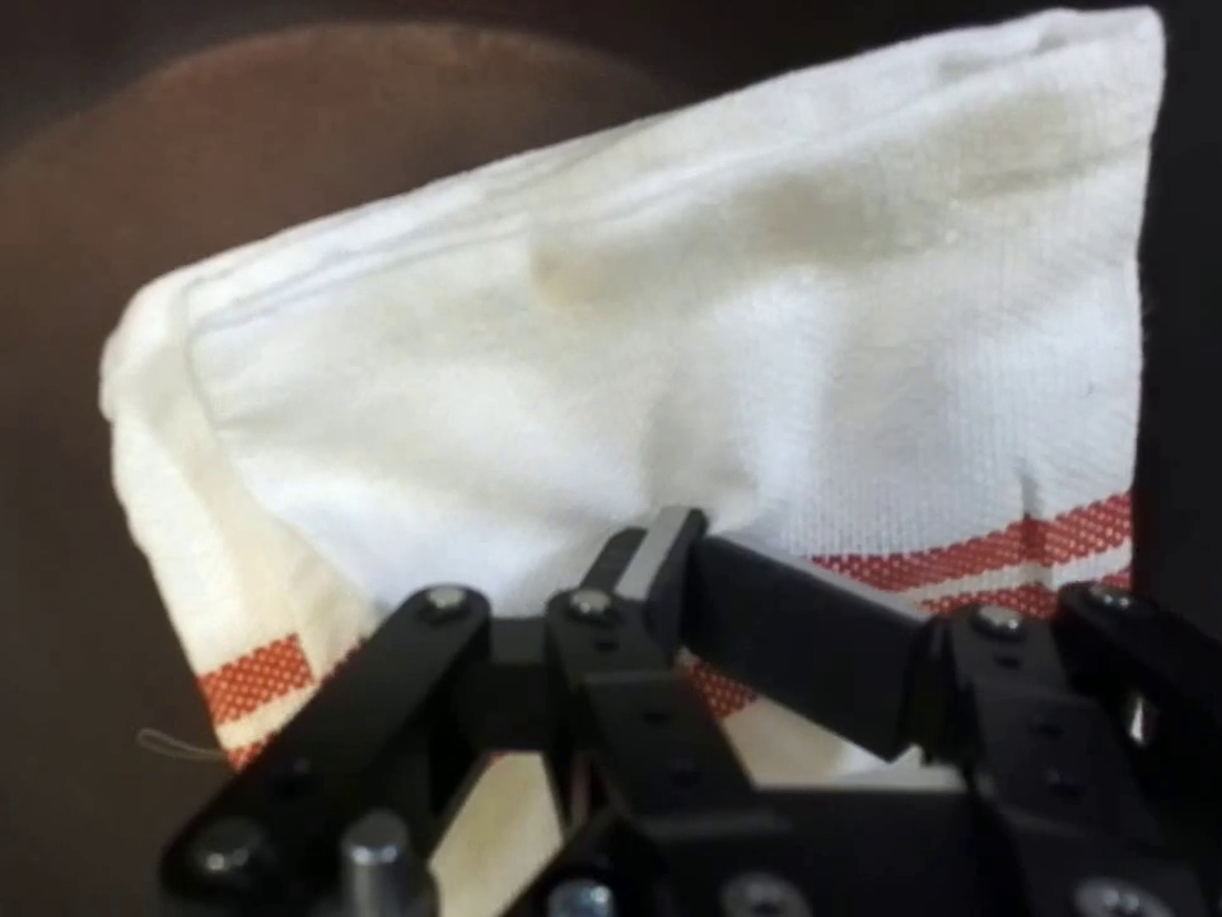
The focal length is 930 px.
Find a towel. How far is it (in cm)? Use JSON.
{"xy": [712, 319], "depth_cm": 15.1}
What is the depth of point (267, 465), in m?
0.157
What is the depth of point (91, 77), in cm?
16.1
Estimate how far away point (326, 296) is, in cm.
15.4
